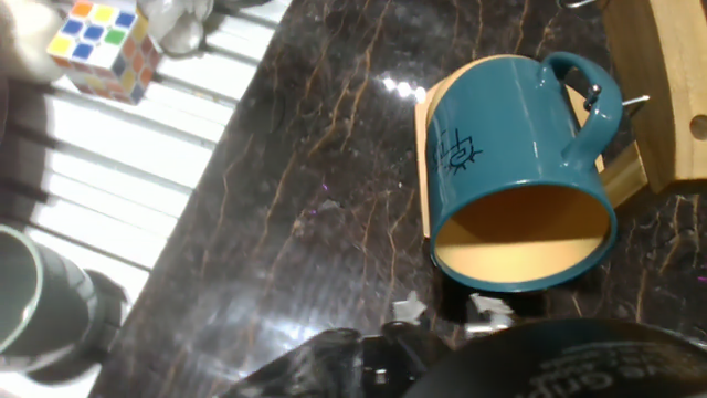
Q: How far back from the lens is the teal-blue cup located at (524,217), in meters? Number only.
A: 0.280
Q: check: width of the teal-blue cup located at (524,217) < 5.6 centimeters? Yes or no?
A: no
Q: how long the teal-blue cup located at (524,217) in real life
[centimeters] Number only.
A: 12.0
